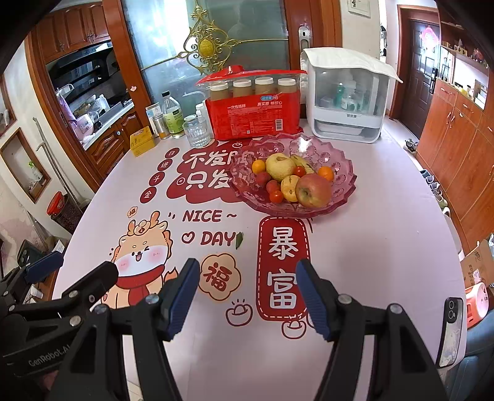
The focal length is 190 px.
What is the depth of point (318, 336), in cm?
23.3
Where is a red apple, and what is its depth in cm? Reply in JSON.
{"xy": [312, 188], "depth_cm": 30.9}
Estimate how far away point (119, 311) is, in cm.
6.8
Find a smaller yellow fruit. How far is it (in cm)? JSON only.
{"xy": [289, 183], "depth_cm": 36.4}
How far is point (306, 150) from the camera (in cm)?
44.7
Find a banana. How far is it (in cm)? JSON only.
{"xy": [299, 160], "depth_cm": 41.8}
